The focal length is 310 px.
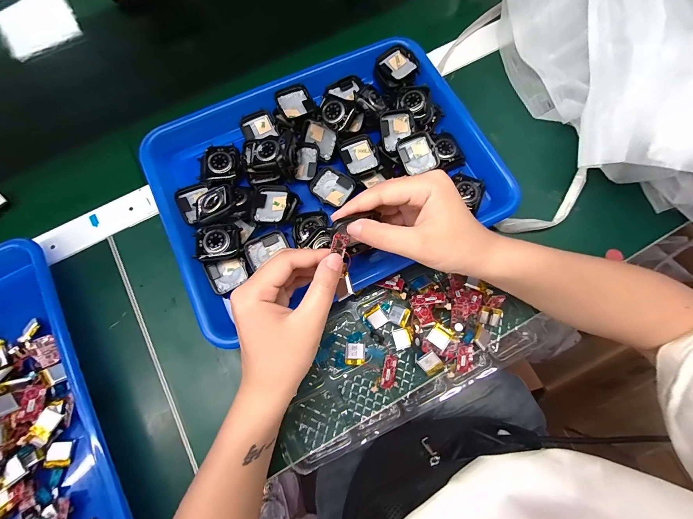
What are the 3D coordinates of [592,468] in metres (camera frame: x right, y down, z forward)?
(0.197, 0.168, 0.251)

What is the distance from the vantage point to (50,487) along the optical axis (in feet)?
0.880

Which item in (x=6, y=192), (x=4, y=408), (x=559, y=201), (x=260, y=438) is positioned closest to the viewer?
(x=260, y=438)

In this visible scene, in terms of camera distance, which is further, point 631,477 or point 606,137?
point 606,137

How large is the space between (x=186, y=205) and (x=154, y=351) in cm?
14.8

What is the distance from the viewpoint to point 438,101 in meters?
0.343

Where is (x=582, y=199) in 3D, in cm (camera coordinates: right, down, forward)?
(25.4, -6.5, 33.5)

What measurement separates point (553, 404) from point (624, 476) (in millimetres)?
525

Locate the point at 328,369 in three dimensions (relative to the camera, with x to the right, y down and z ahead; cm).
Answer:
(-1.7, 10.4, 29.5)

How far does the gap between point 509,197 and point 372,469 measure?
1.157 ft

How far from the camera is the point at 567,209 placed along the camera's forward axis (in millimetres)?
333

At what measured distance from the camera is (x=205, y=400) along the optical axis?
28.8cm

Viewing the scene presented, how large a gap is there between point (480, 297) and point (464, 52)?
1.027ft

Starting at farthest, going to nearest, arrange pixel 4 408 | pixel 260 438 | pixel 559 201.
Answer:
pixel 559 201, pixel 4 408, pixel 260 438

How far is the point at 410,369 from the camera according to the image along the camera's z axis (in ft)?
0.976

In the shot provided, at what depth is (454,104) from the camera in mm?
333

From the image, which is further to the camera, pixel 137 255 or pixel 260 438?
pixel 137 255

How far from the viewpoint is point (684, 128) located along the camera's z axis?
26.3 centimetres

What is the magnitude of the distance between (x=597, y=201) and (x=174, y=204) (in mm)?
441

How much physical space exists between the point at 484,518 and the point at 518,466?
0.054 metres

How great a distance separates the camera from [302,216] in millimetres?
314

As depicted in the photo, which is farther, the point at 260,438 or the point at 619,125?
the point at 619,125

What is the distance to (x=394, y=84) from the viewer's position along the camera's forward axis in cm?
34.4
